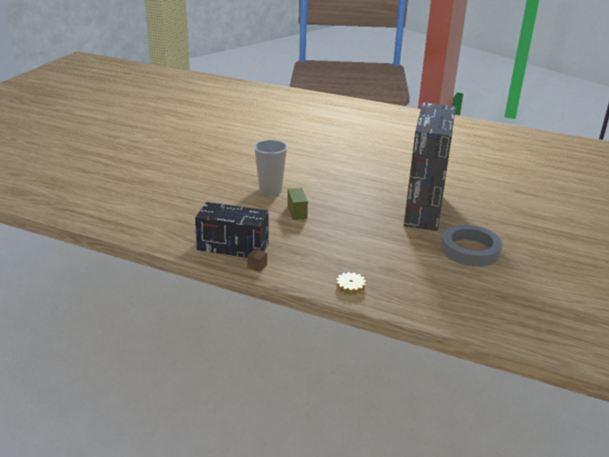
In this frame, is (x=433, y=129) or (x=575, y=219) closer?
(x=433, y=129)

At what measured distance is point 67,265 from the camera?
232.0 centimetres

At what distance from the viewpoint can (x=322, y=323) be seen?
2101 millimetres

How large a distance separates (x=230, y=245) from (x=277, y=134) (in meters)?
0.56

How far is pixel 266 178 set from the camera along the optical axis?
1.43m

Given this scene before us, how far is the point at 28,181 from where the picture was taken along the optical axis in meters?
1.48

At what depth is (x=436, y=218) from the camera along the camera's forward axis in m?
1.34

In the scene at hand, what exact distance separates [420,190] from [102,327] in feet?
3.80

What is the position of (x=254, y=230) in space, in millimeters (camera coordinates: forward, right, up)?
(1219, -88, -4)

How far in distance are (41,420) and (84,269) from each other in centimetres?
67.2

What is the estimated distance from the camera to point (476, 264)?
1.25 meters

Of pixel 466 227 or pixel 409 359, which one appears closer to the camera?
pixel 466 227

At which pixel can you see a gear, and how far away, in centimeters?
(350, 284), 117.2 centimeters

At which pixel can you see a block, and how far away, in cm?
[257,260], 120.6 cm

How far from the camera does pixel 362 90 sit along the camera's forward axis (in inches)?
99.44

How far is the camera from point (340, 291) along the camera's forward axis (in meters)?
1.17

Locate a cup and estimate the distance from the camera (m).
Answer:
(270, 166), 1.414 m

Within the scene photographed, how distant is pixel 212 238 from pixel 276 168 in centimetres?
24.9

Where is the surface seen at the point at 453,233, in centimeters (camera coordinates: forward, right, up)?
(130.7, 27.9, -1.0)
